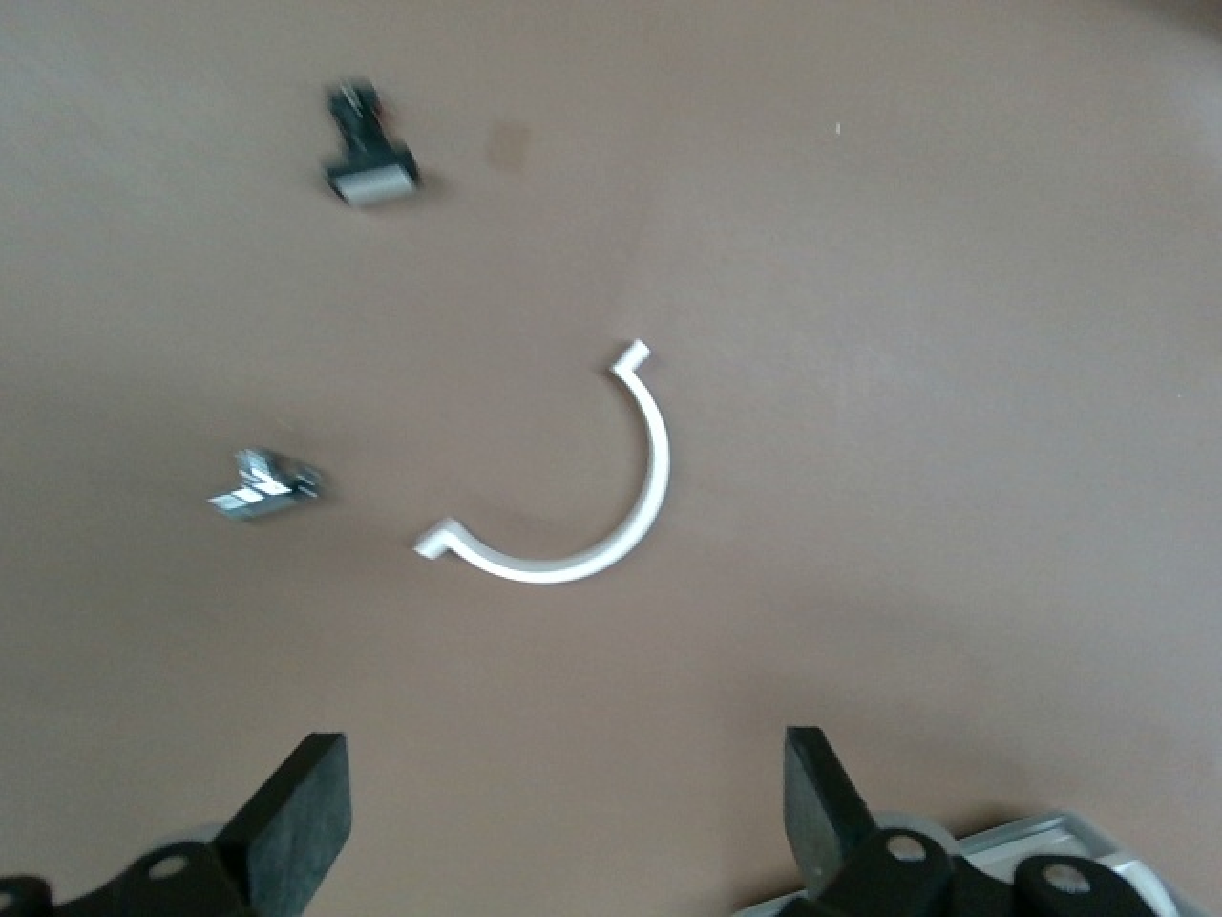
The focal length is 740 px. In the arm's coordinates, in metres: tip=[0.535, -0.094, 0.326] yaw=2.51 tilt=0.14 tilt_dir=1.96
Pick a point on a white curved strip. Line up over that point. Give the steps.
White curved strip: pixel (447, 535)
Where the gripper would land: (542, 481)
Error right in the picture ≈ -0.061 m
Error up in the picture ≈ -0.030 m
Picture right, in the arm's axes = (cos(yaw), sin(yaw)) = (cos(2.51), sin(2.51)) = (-0.807, 0.590)
Picture up, in the arm's axes = (-sin(yaw), cos(yaw)) = (-0.590, -0.807)
Move = error right · picture right + error up · picture up = -0.061 · (-0.807, 0.590) + (-0.030) · (-0.590, -0.807) = (0.067, -0.012) m
New position = tip + move = (0.535, -0.094) + (0.067, -0.012) = (0.602, -0.106) m
Length of the move = √(0.067² + (-0.012)²) = 0.068 m
Lined up already (within 0.02 m)? 0.068 ≥ 0.02, so no
